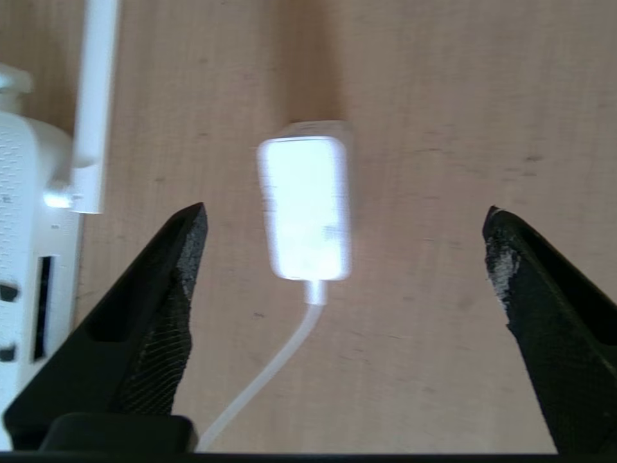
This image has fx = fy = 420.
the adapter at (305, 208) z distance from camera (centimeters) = 15.0
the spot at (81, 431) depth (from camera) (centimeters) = 6.0
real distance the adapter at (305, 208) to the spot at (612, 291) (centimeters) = 14.5
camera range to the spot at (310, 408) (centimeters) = 21.4
